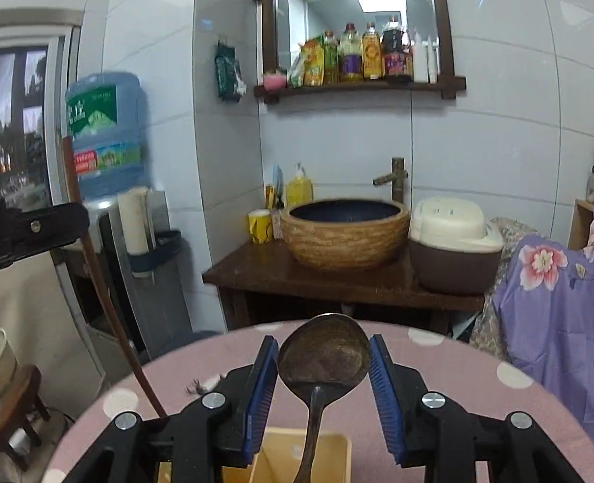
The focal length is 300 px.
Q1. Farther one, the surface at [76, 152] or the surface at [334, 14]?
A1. the surface at [334, 14]

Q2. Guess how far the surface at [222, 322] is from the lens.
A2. around 103.0 cm

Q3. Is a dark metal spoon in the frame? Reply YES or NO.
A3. YES

